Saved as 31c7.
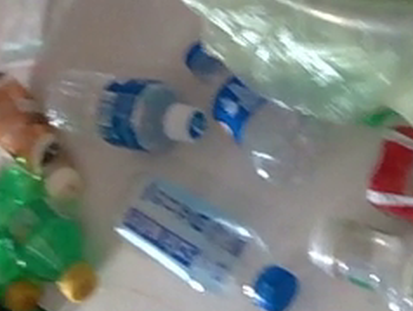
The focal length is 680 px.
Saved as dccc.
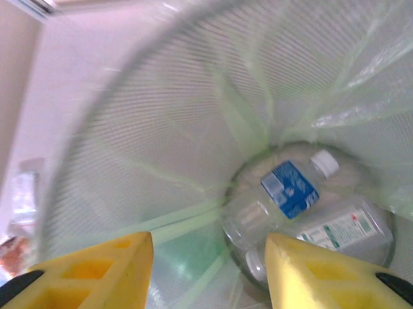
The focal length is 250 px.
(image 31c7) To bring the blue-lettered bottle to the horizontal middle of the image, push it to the right.
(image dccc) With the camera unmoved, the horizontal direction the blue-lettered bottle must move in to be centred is left.
